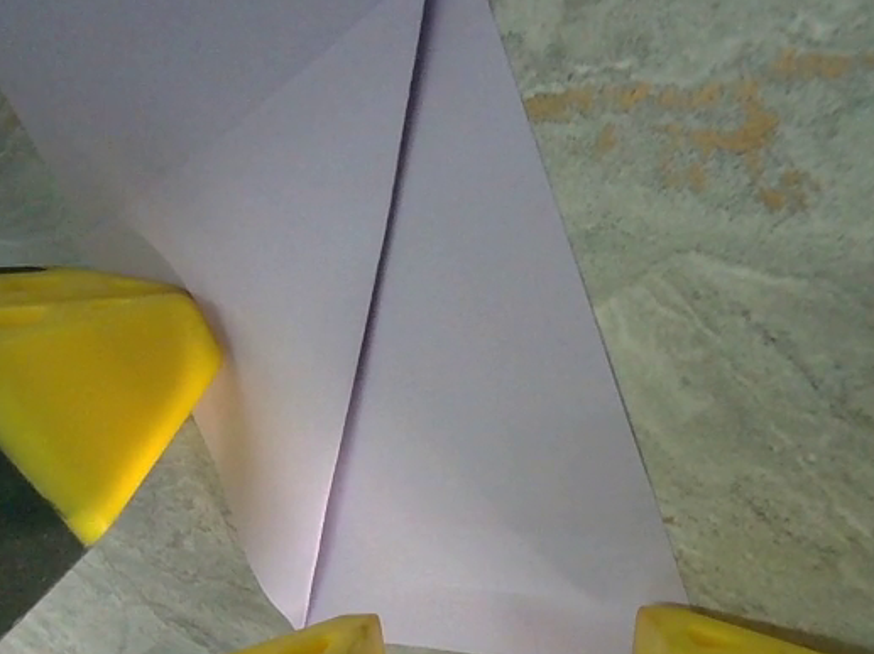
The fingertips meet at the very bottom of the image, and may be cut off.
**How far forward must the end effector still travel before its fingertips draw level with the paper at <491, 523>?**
Looks like 0.017m.

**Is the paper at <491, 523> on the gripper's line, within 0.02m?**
yes

